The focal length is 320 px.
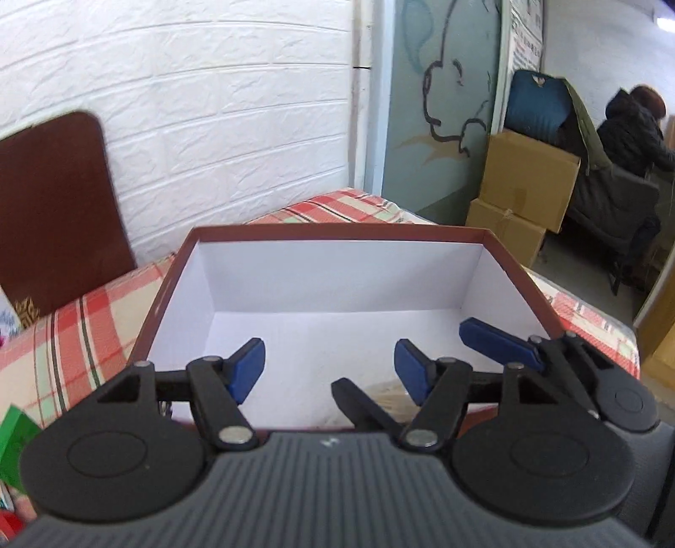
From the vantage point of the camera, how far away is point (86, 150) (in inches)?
10.48

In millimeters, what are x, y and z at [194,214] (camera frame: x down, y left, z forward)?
(-87, 203, 444)

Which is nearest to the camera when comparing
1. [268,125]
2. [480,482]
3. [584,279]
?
[480,482]

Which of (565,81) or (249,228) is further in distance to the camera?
(565,81)

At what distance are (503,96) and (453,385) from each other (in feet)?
4.752

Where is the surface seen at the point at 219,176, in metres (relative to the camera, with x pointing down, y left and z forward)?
(-0.146, 0.168, 0.448)

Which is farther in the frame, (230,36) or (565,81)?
(565,81)

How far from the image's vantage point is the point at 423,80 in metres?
0.668

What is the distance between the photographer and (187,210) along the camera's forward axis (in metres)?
0.431

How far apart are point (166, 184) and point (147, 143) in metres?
0.069

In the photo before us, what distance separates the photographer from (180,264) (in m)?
0.222

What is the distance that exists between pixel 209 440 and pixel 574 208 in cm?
153.6

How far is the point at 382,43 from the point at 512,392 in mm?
649

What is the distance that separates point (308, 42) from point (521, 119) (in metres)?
1.128

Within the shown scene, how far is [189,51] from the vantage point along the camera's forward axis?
12.35 inches

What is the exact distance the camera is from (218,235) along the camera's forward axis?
257mm

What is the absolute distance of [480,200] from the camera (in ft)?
3.619

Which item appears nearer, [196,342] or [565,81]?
[196,342]

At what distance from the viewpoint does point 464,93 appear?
0.858 meters

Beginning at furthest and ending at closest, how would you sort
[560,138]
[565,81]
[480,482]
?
[560,138], [565,81], [480,482]

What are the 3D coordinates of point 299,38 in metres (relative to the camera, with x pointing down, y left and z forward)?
(-0.390, 0.048, 0.416)

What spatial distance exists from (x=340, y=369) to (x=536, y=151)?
1.067 meters

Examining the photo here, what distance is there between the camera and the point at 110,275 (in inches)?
13.79
